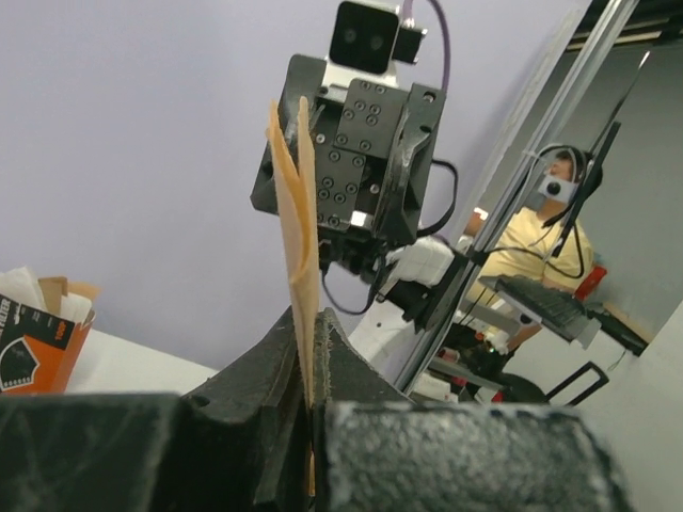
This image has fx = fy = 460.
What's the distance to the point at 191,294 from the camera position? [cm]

85.3

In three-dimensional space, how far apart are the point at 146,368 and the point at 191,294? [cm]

15.3

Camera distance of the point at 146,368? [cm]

77.1

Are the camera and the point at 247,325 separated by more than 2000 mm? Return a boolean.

false

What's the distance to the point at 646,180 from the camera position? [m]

2.966

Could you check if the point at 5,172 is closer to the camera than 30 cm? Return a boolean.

false

